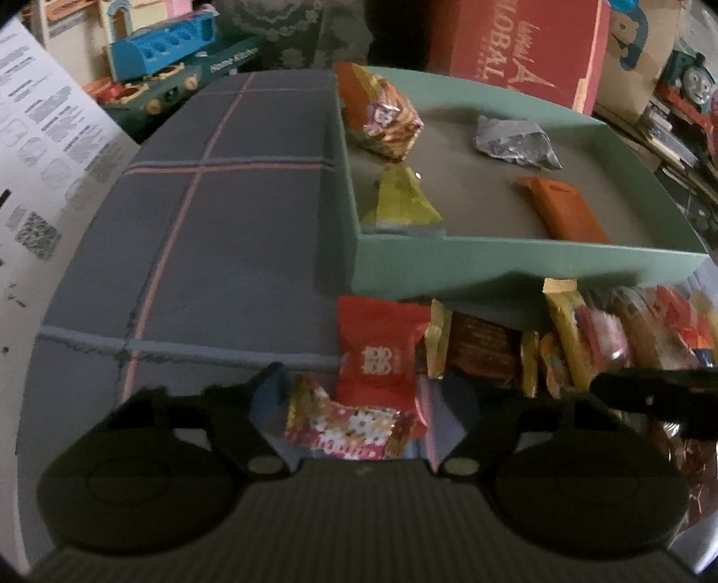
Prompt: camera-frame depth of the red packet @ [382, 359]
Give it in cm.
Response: It's 15.7 centimeters away.

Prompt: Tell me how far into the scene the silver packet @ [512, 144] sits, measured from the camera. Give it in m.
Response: Roughly 0.291 meters from the viewpoint.

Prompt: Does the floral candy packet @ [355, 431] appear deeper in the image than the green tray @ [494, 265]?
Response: no

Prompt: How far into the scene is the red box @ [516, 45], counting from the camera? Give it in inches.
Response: Around 16.9 inches.

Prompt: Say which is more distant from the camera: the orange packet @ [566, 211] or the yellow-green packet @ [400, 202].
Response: Looks like the orange packet.

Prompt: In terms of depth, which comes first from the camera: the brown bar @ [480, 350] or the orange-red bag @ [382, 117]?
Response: The brown bar is closer to the camera.

